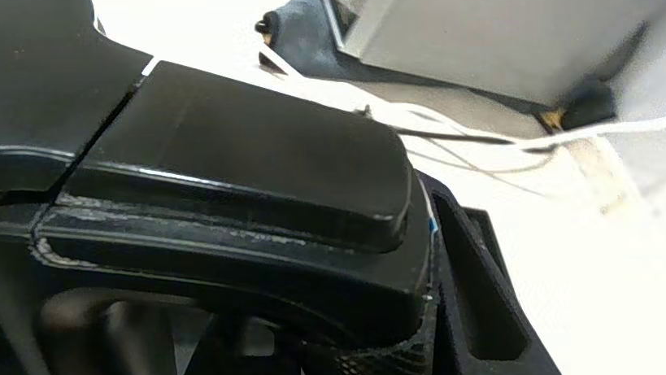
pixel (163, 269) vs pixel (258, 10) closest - pixel (163, 269)
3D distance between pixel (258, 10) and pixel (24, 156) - 61.2cm
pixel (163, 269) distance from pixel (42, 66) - 3.7cm
